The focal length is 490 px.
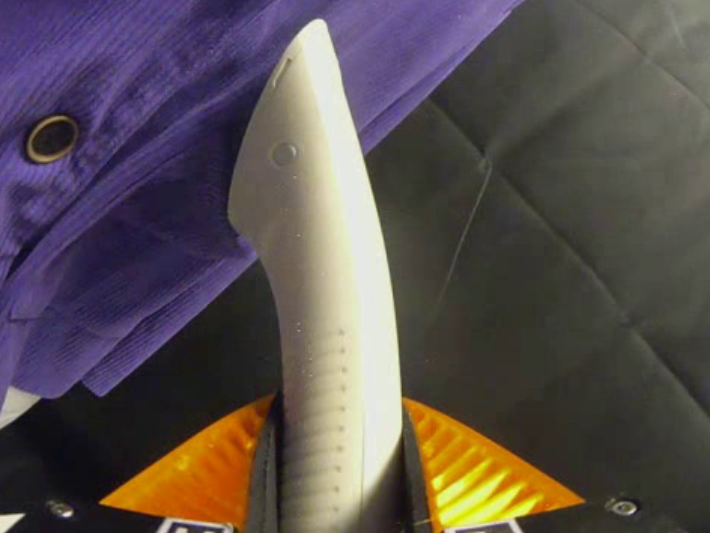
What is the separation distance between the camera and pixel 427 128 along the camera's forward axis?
0.70 meters

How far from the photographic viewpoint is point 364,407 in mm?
110

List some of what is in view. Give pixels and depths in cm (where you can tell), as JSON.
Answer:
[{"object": "purple shirt", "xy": [74, 6]}, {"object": "steamer", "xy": [318, 324], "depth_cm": 11.7}, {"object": "snap button", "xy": [50, 139]}]

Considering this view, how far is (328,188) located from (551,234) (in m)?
0.58

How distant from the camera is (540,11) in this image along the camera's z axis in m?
0.73

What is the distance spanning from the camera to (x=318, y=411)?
10.9cm

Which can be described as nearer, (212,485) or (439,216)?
(212,485)

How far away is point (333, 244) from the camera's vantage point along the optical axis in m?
0.12

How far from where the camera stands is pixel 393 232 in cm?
67.2

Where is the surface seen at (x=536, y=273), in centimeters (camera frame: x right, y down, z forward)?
(23.8, 1.6, 62.1)

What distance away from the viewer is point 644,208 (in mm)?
611

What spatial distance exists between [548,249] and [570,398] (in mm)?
229

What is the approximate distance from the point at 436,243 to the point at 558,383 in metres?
0.27

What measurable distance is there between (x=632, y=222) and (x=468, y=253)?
0.793 ft

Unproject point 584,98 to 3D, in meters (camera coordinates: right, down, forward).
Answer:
(0.365, -0.288, 0.672)

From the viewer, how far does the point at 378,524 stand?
0.10 m

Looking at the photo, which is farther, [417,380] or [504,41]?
[504,41]

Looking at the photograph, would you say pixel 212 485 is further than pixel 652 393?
No
